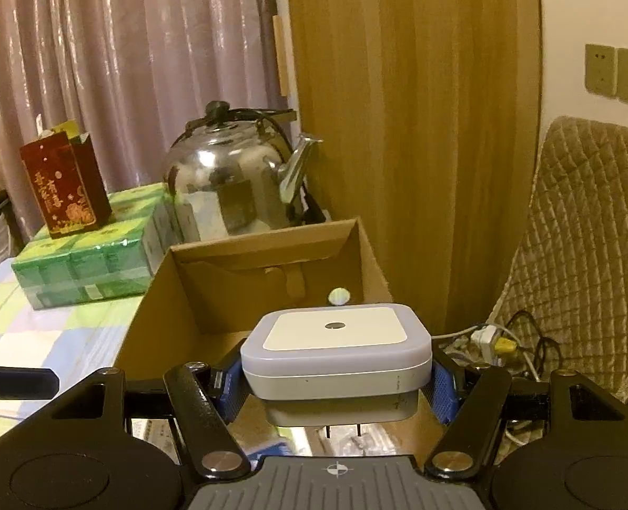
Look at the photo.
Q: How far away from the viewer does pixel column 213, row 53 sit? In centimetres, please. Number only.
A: 132.0
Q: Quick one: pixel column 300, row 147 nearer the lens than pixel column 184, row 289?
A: No
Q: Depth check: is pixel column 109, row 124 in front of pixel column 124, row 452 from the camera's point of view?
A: No
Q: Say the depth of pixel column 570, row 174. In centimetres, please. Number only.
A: 56.8
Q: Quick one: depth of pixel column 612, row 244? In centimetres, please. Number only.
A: 47.9
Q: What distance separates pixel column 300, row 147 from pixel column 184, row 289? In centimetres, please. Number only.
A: 26.2
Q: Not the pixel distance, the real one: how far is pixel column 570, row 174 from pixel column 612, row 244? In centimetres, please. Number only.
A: 15.1
